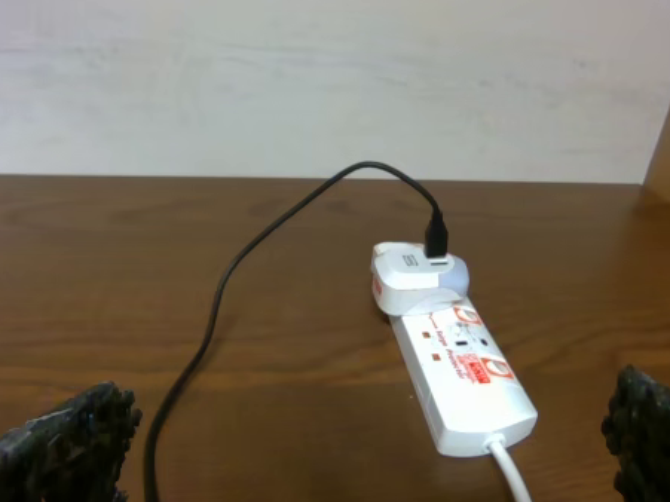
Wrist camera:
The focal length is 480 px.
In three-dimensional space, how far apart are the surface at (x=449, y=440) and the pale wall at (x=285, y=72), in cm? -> roughly 43.3 centimetres
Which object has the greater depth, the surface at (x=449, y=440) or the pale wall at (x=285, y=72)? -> the pale wall at (x=285, y=72)
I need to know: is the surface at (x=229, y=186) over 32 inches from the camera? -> nope
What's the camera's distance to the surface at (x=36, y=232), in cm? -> roughly 47.6 centimetres
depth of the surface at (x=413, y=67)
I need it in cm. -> roughly 56.2 centimetres
